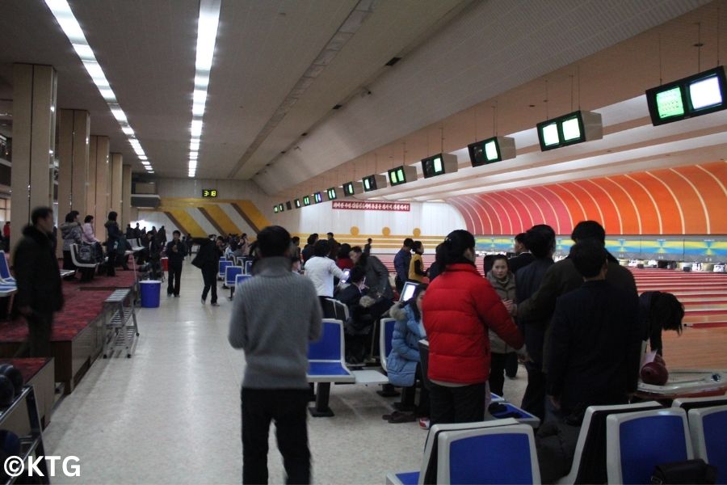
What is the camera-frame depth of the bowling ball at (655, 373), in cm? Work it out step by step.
Edge pixels: (640, 373), (668, 373)
Actual size across the view ≈ 19.3 cm
Size in the image = 668 - 640 = 28 px
Focal length ≈ 590 px
Distance = focal length * actual size / size in the image = 590 * 19.3 / 28 = 406.7 cm
